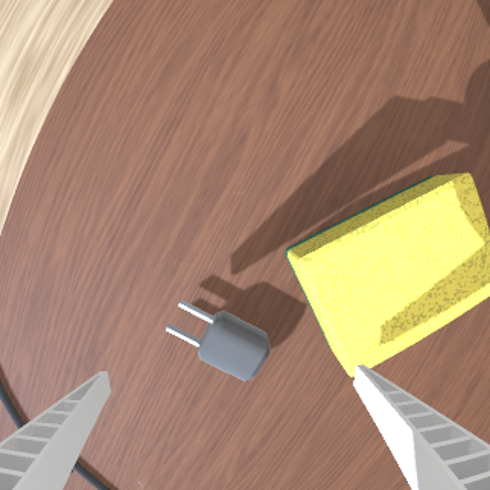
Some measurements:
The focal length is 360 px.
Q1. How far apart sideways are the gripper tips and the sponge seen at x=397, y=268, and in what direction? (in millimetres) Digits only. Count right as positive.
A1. +65

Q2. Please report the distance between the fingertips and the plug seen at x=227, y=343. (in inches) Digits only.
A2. 1.1

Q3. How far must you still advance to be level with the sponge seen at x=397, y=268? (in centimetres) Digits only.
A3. 1.4

